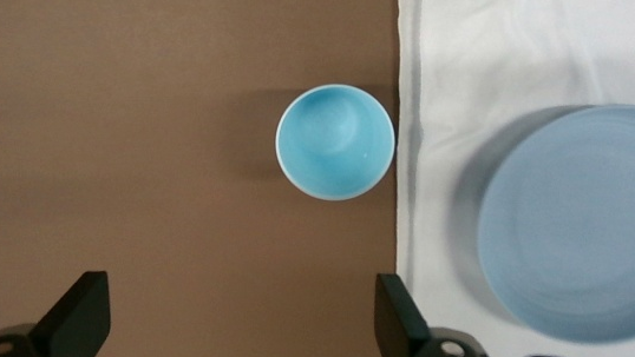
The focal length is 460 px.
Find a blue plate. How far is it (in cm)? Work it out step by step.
Pixel: (562, 216)
Endpoints: (561, 118), (561, 337)
Apparent size = 337 - 118 = 219 px
Actual size: about 18.3 cm
Depth = focal length * actual size / apparent size = 460 * 18.3 / 219 = 38.4 cm
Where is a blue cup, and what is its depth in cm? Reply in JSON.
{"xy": [335, 134], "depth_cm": 37.5}
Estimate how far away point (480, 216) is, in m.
0.370
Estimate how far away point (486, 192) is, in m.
0.371
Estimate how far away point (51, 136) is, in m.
0.387
